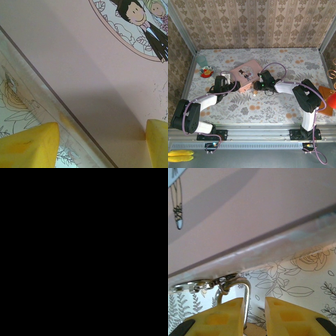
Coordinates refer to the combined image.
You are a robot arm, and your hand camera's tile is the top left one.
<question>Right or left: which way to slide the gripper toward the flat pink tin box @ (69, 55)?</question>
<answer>It's left for the flat pink tin box @ (69, 55).</answer>
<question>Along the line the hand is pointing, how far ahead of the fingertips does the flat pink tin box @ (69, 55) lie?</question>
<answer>Approximately 16 mm.</answer>
